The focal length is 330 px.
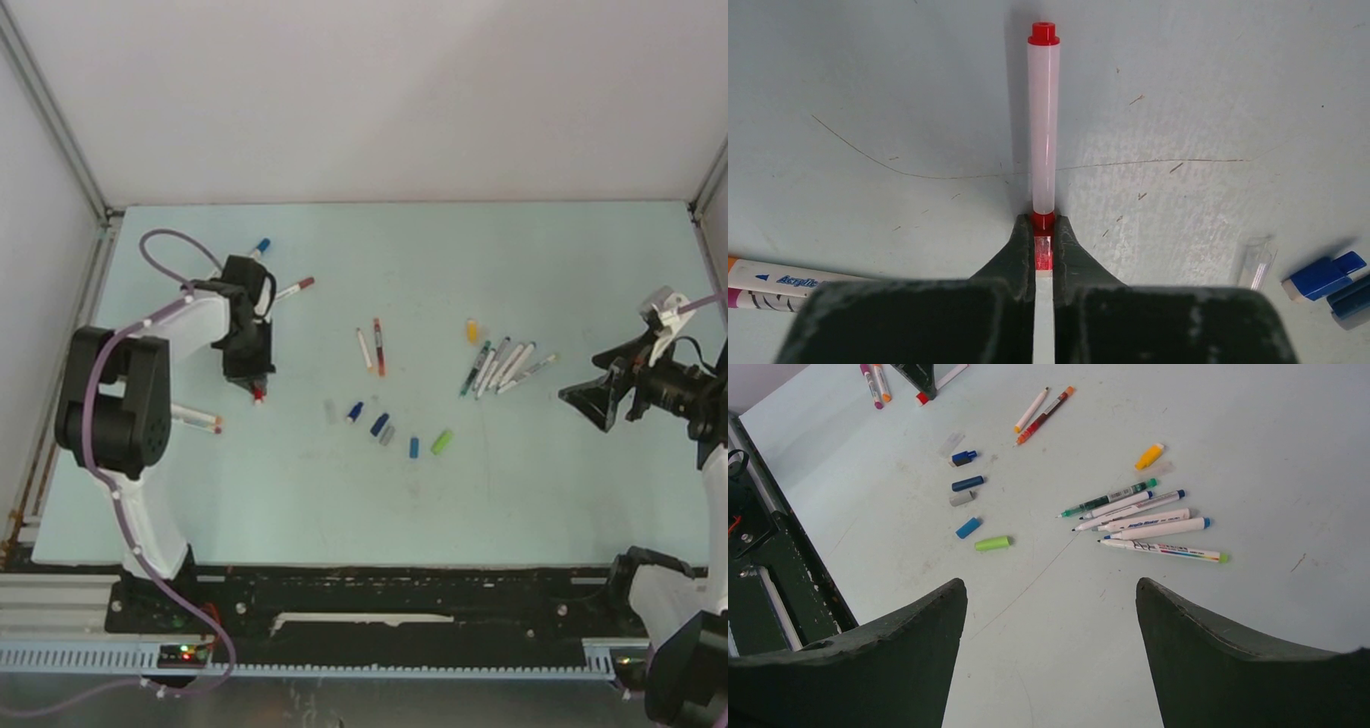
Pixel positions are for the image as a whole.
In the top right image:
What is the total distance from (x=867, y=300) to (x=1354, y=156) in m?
0.186

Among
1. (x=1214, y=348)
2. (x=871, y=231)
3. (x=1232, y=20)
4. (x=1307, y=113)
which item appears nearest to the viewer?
(x=1214, y=348)

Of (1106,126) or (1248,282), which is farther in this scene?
(1248,282)

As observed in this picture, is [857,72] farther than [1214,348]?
Yes

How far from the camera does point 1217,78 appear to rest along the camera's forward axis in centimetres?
11.4

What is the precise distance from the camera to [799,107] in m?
0.112

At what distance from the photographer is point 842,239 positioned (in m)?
0.152

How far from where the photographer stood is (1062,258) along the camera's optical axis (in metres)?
0.093

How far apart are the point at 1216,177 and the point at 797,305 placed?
214 millimetres

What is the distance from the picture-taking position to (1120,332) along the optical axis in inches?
1.25

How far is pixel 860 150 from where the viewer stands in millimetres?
124

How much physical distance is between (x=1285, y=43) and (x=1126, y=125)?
0.058 meters

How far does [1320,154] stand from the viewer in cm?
13.8

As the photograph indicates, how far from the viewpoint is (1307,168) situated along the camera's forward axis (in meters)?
0.142

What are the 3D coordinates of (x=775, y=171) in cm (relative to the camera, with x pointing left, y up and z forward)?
(10.9, 0.5, 12.7)

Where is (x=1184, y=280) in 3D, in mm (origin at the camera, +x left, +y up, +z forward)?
(-77, -56, 187)

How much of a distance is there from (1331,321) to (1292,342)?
31 millimetres

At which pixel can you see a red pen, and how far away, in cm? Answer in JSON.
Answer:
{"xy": [1044, 129], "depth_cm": 11.5}
